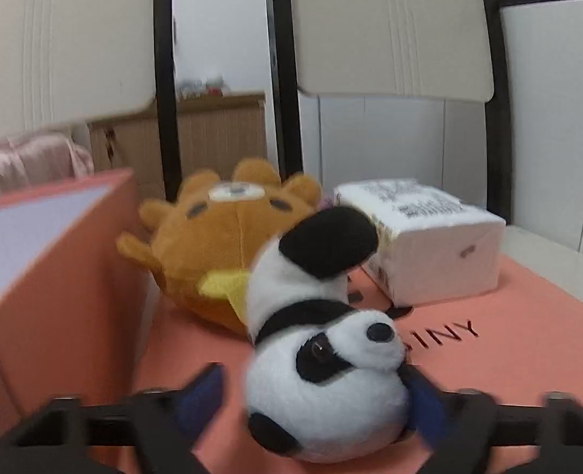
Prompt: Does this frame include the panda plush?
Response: yes

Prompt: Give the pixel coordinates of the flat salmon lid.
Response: (559, 345)

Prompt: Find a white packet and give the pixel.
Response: (435, 243)

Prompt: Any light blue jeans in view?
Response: no

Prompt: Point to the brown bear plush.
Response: (219, 248)

